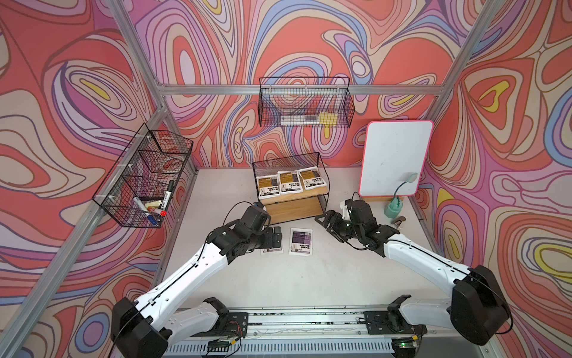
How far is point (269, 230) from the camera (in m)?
0.685
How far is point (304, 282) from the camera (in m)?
0.840
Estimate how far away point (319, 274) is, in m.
0.865
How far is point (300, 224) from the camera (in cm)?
100.7
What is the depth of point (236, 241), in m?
0.519
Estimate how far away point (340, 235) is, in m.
0.750
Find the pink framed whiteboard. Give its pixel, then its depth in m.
(389, 156), 0.963 m
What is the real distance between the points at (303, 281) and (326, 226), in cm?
26.0
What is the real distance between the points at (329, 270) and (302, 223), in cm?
23.6
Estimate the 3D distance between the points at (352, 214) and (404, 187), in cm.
41.3
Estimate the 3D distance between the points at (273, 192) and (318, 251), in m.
0.312
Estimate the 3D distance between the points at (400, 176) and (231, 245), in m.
0.842
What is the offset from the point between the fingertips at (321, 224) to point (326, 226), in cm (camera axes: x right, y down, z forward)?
0.2, -0.6, -9.0
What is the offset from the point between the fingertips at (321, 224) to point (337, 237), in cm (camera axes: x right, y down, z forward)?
4.6, 3.5, -7.6
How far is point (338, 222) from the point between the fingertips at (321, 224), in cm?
10.3
